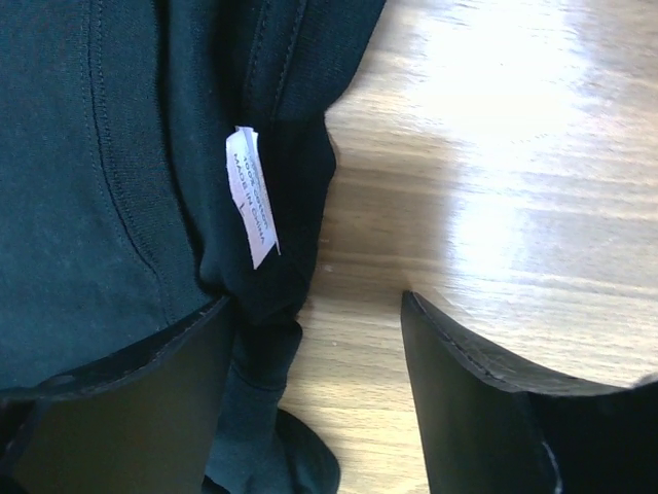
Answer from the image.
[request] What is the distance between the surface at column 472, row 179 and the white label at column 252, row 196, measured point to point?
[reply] About 0.070 meters, straight-line.
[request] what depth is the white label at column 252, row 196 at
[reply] The depth is 0.126 meters.
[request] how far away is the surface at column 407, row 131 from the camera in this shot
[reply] The depth is 0.125 meters.
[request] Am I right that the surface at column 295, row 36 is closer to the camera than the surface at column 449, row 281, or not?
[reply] yes
